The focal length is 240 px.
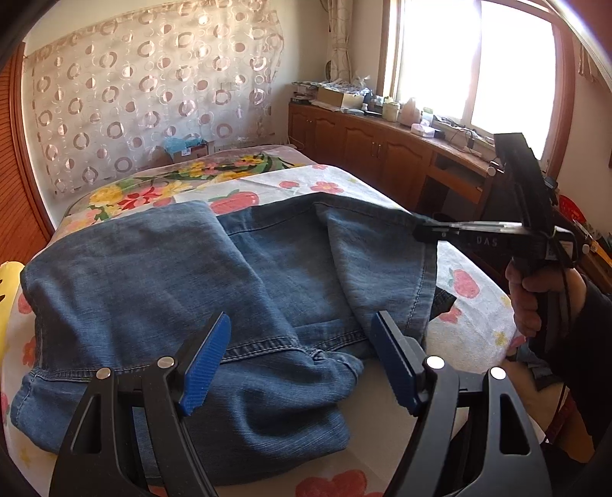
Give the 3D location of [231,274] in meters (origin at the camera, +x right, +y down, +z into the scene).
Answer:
(-0.057, 0.014, 0.189)

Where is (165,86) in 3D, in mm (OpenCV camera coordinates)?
(-1084, -1365, 1283)

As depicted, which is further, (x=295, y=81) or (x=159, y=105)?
(x=295, y=81)

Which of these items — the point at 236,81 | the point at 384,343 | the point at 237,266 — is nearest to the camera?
the point at 384,343

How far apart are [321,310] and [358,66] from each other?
2.292 meters

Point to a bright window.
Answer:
(474,61)

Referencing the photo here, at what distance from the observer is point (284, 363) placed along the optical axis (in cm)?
13.4

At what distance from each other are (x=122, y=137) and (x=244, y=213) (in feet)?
6.382

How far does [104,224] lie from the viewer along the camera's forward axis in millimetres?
194

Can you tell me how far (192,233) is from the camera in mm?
212

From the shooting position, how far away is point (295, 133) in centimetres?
206.3

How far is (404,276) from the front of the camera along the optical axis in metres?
0.215

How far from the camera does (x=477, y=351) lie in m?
0.181

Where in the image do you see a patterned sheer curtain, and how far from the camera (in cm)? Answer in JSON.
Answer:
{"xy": [145, 96], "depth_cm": 123.6}

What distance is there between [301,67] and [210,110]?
996 millimetres

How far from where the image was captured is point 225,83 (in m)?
1.535

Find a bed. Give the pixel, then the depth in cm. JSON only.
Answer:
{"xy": [344, 180], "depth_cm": 43.9}

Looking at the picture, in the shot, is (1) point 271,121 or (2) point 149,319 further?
(1) point 271,121

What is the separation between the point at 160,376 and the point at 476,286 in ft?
1.120

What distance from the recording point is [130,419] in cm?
5.3
